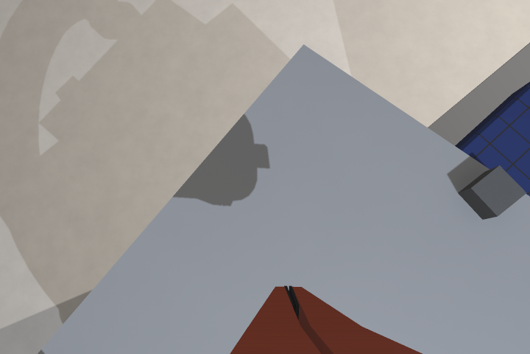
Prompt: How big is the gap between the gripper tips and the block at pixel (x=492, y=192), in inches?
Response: 5.5 in

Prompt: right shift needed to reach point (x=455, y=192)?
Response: yes

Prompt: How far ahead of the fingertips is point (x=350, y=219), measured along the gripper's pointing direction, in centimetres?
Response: 8.1 cm

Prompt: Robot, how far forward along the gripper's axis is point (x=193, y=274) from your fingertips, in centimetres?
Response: 7.6 cm

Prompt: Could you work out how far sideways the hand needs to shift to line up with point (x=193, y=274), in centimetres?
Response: 4.1 cm left

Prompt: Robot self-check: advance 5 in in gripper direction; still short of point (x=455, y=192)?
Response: no

